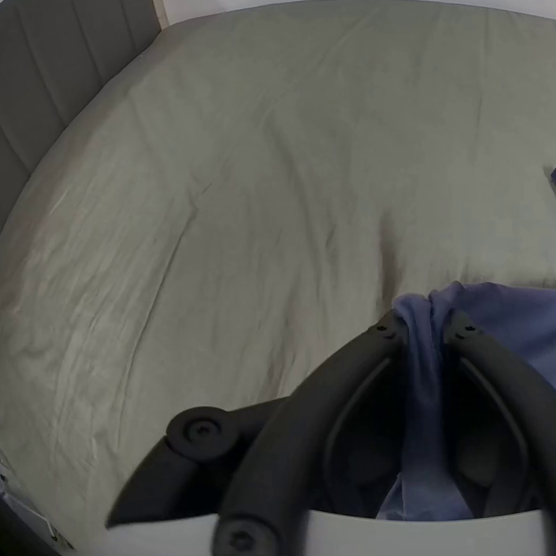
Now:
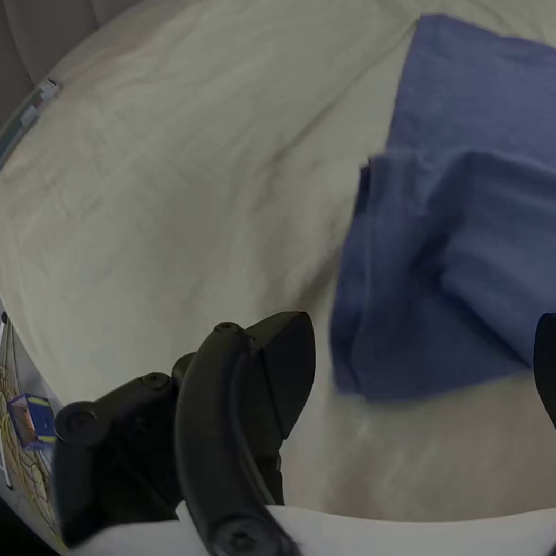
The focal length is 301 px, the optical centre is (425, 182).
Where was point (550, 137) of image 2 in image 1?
hidden
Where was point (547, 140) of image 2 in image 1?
hidden
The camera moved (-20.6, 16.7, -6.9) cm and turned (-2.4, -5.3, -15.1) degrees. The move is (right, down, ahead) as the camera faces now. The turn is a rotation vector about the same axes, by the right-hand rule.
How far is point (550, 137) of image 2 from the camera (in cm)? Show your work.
Match in image 1: hidden, so can't triangulate
Estimated depth: about 23.3 cm
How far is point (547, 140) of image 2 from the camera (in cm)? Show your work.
Match in image 1: hidden, so can't triangulate
Estimated depth: about 23.0 cm
